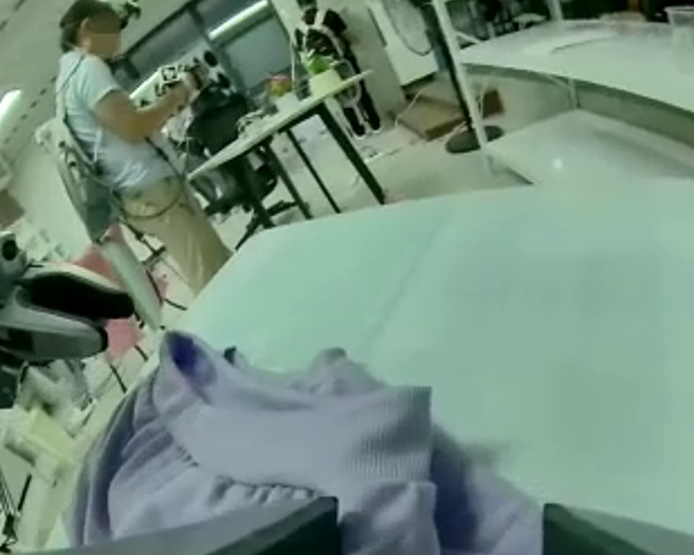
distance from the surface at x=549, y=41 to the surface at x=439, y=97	2296 mm
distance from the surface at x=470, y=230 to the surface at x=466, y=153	2100 mm
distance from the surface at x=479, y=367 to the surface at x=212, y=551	166 mm
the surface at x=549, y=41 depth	947 mm
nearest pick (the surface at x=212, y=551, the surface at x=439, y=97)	the surface at x=212, y=551
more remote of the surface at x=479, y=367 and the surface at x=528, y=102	the surface at x=528, y=102
